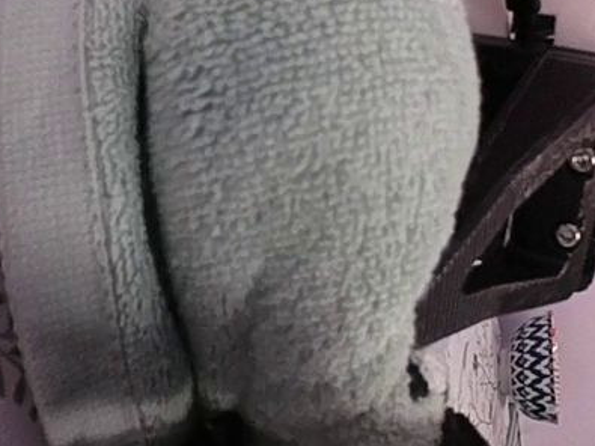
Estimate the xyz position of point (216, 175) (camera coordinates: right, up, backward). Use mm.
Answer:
(-11, 6, -68)

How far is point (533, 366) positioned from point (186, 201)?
43.9 centimetres

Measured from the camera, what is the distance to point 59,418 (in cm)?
7.1

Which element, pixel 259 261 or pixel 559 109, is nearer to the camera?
pixel 259 261

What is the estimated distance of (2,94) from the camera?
6.6 cm

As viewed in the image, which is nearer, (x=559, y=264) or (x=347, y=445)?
(x=347, y=445)

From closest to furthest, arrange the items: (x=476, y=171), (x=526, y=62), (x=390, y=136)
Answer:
(x=390, y=136), (x=476, y=171), (x=526, y=62)

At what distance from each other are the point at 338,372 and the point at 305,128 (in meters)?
0.034

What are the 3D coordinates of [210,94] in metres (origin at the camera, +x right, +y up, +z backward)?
(-0.012, 0.017, -0.066)

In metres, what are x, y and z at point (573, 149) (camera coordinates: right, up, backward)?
(0.063, 0.016, -0.105)

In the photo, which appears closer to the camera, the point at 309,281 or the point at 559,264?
the point at 309,281

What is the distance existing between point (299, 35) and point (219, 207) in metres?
0.025

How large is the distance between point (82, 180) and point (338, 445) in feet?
0.180

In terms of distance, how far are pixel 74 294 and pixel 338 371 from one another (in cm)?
3.9

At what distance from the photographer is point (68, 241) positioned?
0.069 m

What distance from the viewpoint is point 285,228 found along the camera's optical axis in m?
0.068

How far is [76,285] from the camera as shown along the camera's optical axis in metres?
0.070

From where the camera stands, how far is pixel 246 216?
6.9cm

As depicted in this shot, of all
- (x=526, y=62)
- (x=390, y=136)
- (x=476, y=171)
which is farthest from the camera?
(x=526, y=62)

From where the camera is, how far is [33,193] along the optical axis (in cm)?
6.8

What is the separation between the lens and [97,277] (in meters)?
0.071

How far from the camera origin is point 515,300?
120mm
